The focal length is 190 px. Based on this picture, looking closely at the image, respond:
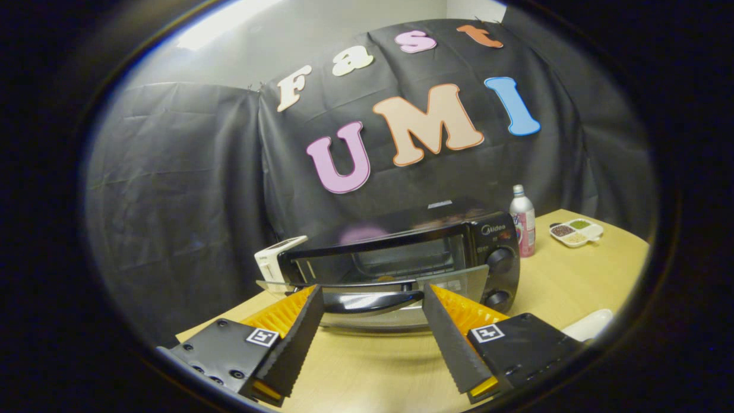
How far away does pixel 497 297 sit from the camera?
172mm

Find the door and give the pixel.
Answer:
(376, 287)

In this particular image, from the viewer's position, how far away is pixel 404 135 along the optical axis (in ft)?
2.097

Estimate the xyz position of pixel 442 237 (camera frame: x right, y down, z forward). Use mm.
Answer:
(79, 37, 192)

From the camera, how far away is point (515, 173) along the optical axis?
0.527 meters

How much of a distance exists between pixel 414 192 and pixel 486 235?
1.667ft

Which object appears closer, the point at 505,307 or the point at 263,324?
the point at 263,324

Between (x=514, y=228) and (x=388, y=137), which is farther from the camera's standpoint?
(x=388, y=137)

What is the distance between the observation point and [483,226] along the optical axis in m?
0.171

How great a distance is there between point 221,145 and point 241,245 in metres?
0.598

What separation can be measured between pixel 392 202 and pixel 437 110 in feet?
1.405

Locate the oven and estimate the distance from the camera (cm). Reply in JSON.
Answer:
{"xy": [400, 257], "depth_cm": 43.2}

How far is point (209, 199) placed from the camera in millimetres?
696

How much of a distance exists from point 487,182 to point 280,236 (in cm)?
99.2

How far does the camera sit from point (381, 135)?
675 millimetres

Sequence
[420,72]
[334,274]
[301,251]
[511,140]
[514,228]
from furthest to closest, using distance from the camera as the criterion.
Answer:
[420,72], [511,140], [334,274], [301,251], [514,228]

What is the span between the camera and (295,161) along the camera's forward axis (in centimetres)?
85.0

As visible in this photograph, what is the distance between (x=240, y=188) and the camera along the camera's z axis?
83.2 cm

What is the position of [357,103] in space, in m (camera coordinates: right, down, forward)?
(-0.044, -0.481, 0.691)
